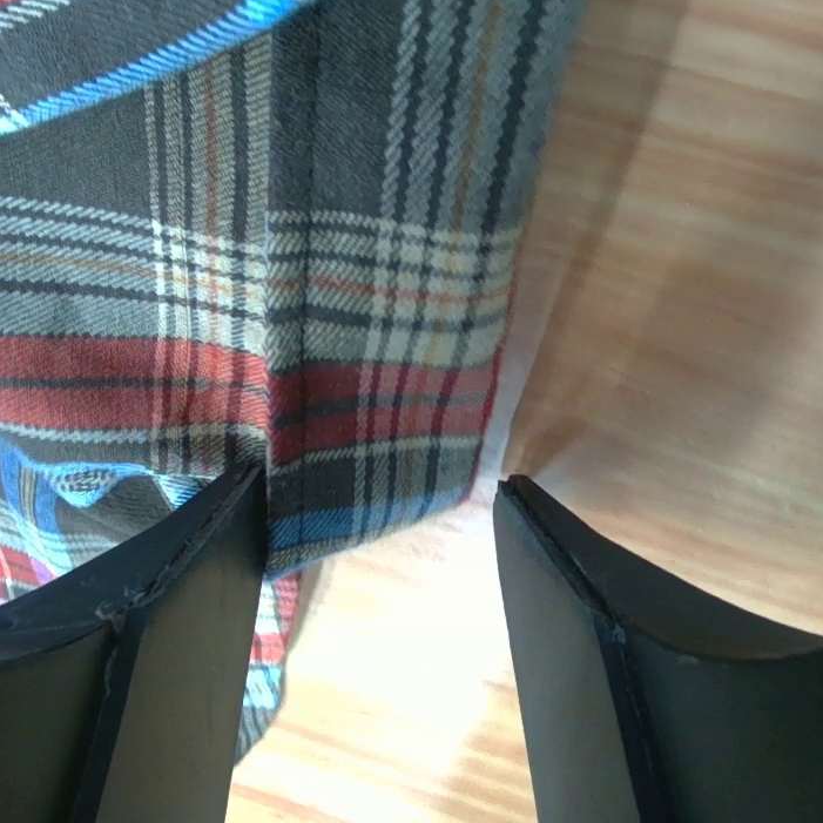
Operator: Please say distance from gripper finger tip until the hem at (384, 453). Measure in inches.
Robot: Around 0.4 inches, I'd say.
